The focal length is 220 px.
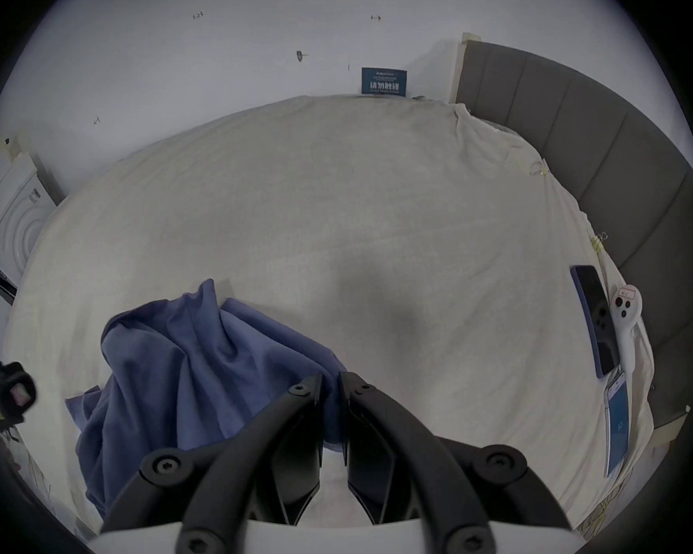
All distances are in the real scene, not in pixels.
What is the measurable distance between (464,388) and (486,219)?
0.687ft

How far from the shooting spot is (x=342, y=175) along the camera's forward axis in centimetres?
29.6

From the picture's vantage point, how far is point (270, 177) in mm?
300

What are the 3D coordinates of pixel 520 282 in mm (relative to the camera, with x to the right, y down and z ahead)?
(197, 5, 202)

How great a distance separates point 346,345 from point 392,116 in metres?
0.546

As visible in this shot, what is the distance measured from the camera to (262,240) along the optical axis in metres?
0.233

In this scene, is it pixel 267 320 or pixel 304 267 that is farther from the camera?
pixel 304 267

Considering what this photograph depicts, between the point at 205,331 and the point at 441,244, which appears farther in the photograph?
the point at 441,244

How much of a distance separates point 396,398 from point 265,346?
4.20 inches

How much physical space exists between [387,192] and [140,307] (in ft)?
1.069

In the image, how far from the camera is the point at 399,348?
175 millimetres

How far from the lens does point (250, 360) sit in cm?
15.3

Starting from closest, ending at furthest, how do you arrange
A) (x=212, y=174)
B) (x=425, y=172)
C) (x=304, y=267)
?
(x=304, y=267)
(x=425, y=172)
(x=212, y=174)

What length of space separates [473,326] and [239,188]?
344mm

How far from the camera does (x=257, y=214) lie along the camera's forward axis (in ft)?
0.839

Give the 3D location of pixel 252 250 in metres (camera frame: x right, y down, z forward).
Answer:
(-0.101, -0.029, 0.226)

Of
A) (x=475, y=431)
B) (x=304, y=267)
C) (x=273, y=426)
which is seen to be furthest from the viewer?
(x=304, y=267)

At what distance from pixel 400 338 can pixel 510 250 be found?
0.181m

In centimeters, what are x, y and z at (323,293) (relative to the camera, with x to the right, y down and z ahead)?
(-2.1, 1.5, 20.0)

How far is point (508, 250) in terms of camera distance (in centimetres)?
22.3

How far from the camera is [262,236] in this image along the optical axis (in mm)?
236

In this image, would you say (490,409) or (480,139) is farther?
(480,139)

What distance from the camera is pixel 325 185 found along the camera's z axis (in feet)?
0.929
